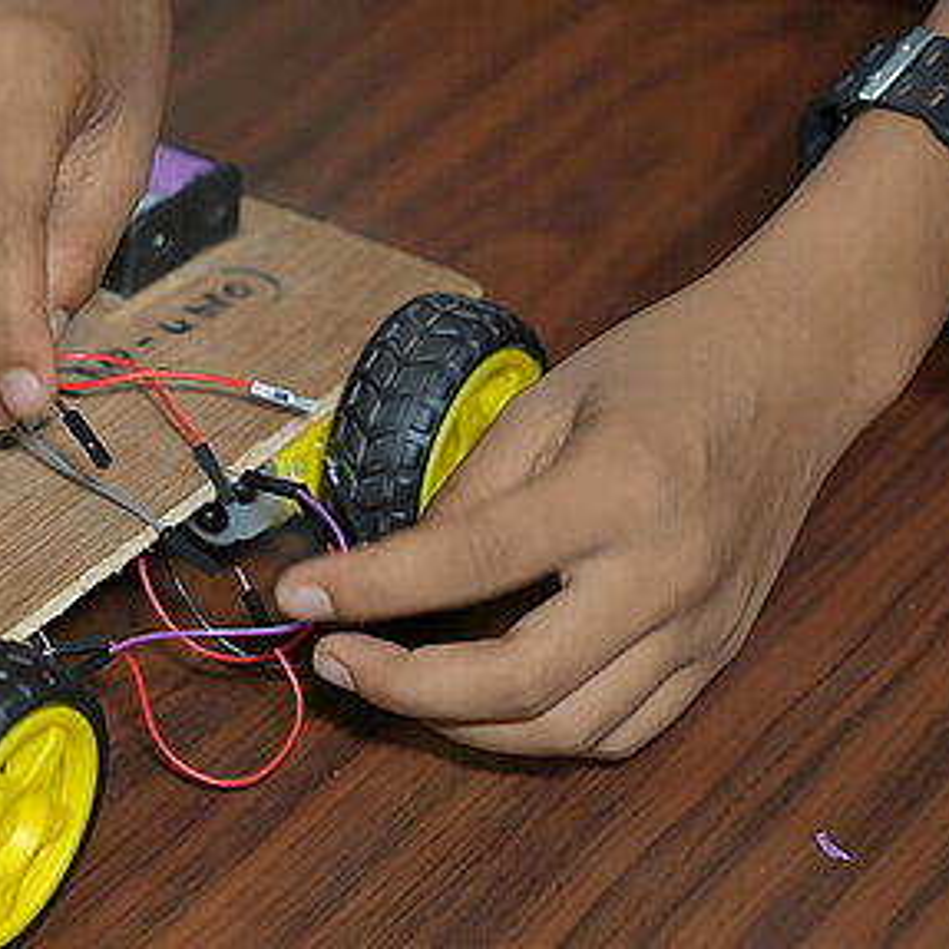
Question: Which is at less depth: pixel (345, 596) or pixel (699, 206)?
Answer: pixel (345, 596)

Question: Could you figure out which of pixel (345, 729) and pixel (702, 61) is farther away?
Answer: pixel (702, 61)

Question: Please report the distance between the lens and the black rubber tire at pixel (408, 405). Roughly is fine. Spell it out.
Answer: sixty-seven centimetres

Question: How far are pixel (345, 729) and the black rubber tire at pixel (408, 405) from each other? Roughly is fine. Spell it out.
Answer: eight centimetres

Question: What is the true 3D distance from pixel (699, 206) to pixel (702, 61)? Roughly is fine. Spell it out.
Answer: nine centimetres

